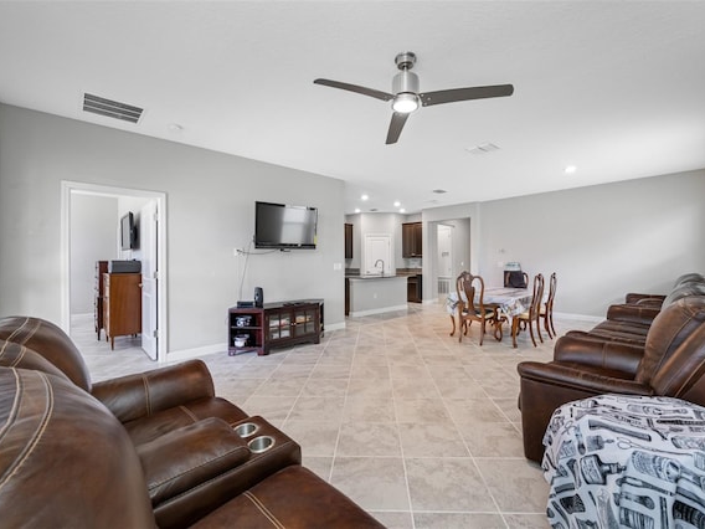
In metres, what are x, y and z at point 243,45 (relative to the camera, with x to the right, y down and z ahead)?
(-0.72, -1.45, 2.14)

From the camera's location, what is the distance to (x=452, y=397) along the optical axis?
2.85m

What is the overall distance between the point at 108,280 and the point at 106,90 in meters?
2.84

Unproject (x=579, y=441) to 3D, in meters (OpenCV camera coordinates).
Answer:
(0.90, 0.70, 1.23)

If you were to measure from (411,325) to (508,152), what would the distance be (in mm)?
3381

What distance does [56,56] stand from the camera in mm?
2319

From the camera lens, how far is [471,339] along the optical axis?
4.93 metres

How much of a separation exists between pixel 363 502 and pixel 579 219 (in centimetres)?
677

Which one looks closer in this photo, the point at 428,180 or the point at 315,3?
the point at 315,3

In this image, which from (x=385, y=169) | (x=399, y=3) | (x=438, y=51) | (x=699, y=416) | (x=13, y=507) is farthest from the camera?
(x=385, y=169)

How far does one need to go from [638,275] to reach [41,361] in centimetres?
764

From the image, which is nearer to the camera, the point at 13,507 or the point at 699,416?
the point at 13,507

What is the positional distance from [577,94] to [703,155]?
3.37 m

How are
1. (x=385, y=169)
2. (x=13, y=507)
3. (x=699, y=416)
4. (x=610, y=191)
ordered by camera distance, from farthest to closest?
(x=610, y=191) > (x=385, y=169) > (x=699, y=416) > (x=13, y=507)

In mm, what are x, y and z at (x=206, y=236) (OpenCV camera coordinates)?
(-1890, -363, 4218)

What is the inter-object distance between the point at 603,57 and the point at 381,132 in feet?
6.44

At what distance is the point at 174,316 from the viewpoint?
4.00 metres

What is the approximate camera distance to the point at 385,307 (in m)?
7.51

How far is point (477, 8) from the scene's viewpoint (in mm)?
1772

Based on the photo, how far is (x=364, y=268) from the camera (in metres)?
9.63

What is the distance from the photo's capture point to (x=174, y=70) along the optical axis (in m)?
2.44

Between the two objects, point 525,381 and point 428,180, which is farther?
point 428,180

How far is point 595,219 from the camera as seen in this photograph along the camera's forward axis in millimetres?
6020
